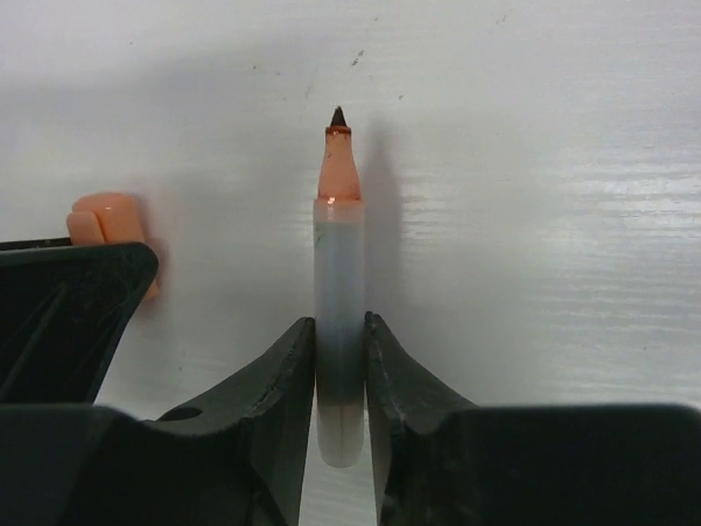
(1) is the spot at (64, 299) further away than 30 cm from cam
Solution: Nope
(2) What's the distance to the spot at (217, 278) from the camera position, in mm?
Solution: 172
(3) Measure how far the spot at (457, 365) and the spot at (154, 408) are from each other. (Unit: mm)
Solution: 125
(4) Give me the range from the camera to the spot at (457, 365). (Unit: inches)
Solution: 5.9
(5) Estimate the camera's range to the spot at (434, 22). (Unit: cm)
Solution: 13.8
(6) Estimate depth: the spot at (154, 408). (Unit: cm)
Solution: 18.9
